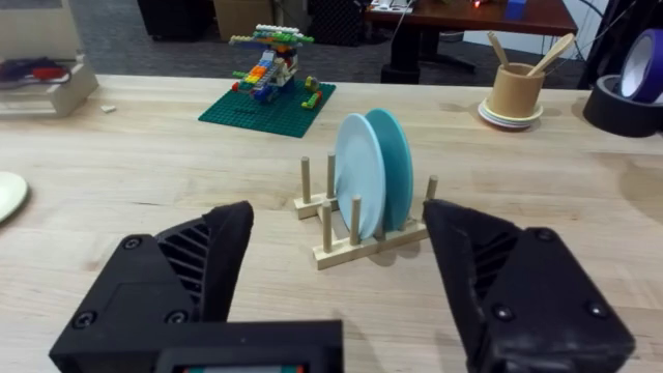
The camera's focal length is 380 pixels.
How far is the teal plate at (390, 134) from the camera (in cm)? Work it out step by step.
True size ≈ 10.1 cm
Edges: (384, 108), (402, 224)
Size in the image = sqrt((402 - 384)^2 + (224 - 108)^2) = 117 px
Distance from the camera = focal length * true size / size in the image = 380 * 10.1 / 117 = 32.8 cm
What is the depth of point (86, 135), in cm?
52.0
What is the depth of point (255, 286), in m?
0.333
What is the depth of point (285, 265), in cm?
34.9
